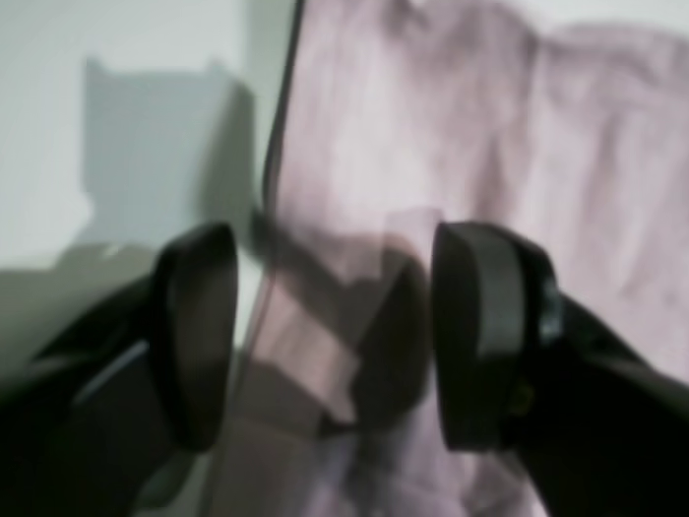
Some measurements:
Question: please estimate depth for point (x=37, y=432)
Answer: 0.061 m

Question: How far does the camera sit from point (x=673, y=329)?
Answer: 0.130 m

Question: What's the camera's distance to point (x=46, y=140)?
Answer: 0.137 m

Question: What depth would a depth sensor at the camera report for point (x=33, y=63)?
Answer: 0.140 m

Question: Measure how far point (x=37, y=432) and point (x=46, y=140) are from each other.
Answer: 0.098 m

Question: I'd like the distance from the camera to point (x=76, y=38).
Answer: 0.141 m

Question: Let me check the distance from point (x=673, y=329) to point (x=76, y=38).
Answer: 0.167 m

